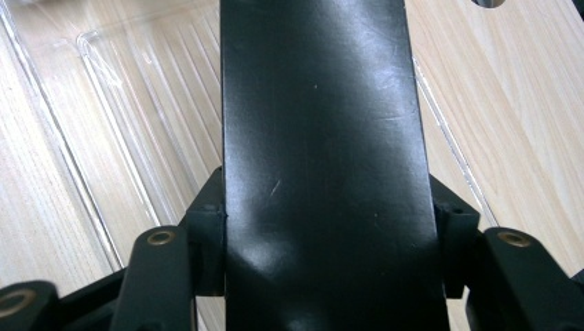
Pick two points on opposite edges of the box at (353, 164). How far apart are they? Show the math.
Physical size ~ 5.1 cm
Edge pixels: (225, 168), (426, 163)
Size in pixels = sqrt((426 - 225)**2 + (168 - 163)**2) = 201 px
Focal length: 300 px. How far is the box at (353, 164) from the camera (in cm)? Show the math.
Distance = focal length * physical size / size in pixels = 300 * 5.1 / 201 = 7.6 cm
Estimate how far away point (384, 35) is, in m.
0.082
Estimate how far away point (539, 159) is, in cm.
24.6
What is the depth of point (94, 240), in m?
0.175
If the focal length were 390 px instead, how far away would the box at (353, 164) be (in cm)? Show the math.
Distance = focal length * physical size / size in pixels = 390 * 5.1 / 201 = 9.9 cm
